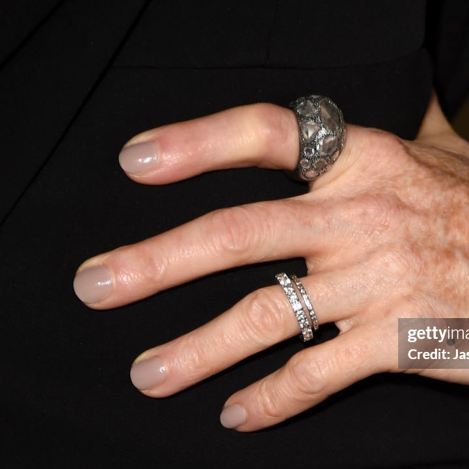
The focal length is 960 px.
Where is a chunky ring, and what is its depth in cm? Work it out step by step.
Pixel: (317, 135)
Edge pixels: (314, 179), (320, 95)
Size in pixels = √((320 - 314)² + (179 - 95)²) = 84 px
Physical size ≈ 2.7 cm
Depth = focal length × physical size / size in pixels = 960 × 2.7 / 84 = 30.9 cm
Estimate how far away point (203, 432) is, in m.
0.31
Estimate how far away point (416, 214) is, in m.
0.33
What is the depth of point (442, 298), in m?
0.33
